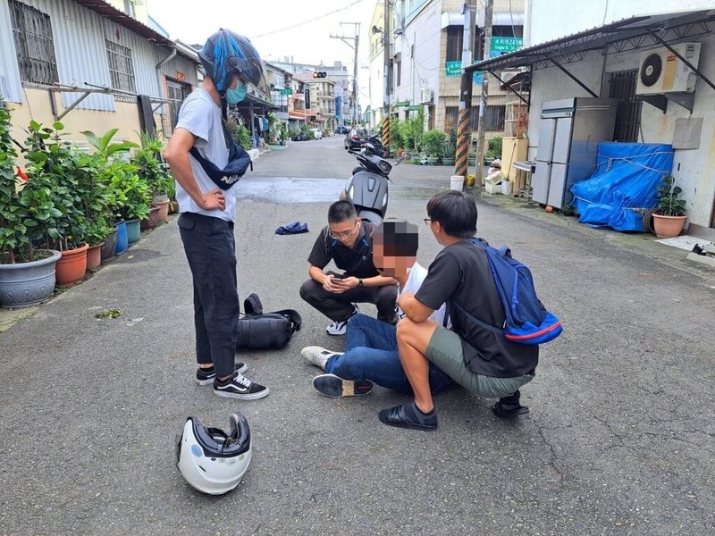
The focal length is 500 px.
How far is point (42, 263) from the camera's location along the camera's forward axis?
452 cm

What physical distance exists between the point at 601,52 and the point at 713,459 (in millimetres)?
8617

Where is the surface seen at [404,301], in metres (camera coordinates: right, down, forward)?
(0.24, 0.17, 2.53)

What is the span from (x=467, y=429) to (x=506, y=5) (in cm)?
2390

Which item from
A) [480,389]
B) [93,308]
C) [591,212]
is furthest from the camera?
[591,212]

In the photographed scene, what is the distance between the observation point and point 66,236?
5098 millimetres

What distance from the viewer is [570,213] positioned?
31.1ft

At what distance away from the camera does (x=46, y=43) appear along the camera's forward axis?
7.12 m

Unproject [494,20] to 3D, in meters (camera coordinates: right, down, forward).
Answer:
(5.89, -10.65, 21.64)

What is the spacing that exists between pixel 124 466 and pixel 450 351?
167 cm

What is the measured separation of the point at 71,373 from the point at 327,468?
1997 mm

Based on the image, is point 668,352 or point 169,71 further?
point 169,71

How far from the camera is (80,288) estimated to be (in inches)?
201

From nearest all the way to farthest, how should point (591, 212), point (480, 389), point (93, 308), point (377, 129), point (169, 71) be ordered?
point (480, 389) → point (93, 308) → point (591, 212) → point (169, 71) → point (377, 129)

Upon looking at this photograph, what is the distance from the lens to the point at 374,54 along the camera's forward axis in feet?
148

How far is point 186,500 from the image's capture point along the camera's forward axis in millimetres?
2195

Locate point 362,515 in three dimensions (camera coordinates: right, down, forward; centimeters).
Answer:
(2, 104, 213)

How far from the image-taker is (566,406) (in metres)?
2.97

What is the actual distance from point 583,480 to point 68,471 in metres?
2.42

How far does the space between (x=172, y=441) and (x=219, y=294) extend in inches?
31.5

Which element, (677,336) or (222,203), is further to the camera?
(677,336)

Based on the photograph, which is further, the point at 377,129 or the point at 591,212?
the point at 377,129

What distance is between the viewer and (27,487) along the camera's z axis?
227cm
